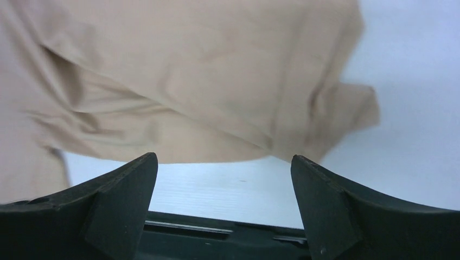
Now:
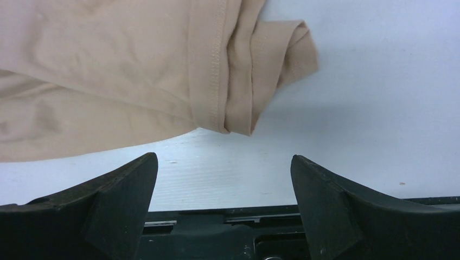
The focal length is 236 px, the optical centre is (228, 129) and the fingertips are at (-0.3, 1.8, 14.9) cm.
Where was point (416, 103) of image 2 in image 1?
out of view
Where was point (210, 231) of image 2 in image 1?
[259, 244]
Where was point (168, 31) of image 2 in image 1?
[267, 83]
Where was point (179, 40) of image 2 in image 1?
[274, 90]
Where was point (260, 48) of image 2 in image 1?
[336, 104]
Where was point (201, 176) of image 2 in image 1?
[263, 196]
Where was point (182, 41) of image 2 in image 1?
[276, 91]
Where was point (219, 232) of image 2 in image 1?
[267, 246]
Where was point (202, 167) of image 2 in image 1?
[265, 188]
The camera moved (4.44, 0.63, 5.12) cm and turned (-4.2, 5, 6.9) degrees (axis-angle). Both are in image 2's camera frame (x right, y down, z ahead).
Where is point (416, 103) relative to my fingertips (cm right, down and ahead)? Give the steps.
Match in image 1: out of view, so can't triangulate
Depth by eye ≈ 20.0 cm
Right of the camera ≈ 16.2 cm
Down from the camera ≈ -2.2 cm
Offset = (right, down, depth) - fingertips = (16.2, -2.2, 20.0) - (-0.3, 1.8, 14.9) = (16.5, -4.0, 5.1) cm
Between the fingers? no
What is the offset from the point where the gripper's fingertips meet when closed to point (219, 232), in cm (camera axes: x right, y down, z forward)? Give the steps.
Match in image 1: (267, 246)
Lens distortion: small
Without the rotation = (267, 246) rotated by (4.2, -5, -6.9) degrees = (257, 220)
Parallax in x = 257 - 219 = 38 px
Pixels from centre = 257 - 228 = 29 px
Depth = (focal length × move right - pixels from centre × move ahead) / parallax = (236 × 4.44 - 29 × 5.12) / 38 = (1047.84 - 148.48) / 38 = 899.36 / 38 = 23.7 cm
Right of the camera = (x - centre x) × depth / focal length = (219 - 228) × 23.7 / 236 = -0.9 cm
Down from the camera = (y - centre y) × depth / focal length = (232 - 129) × 23.7 / 236 = 10.3 cm
Offset = (right, down, depth) - fingertips = (-0.9, 10.3, 23.7) - (-0.3, 1.8, 14.9) = (-0.6, 8.5, 8.8) cm
Between the fingers? no
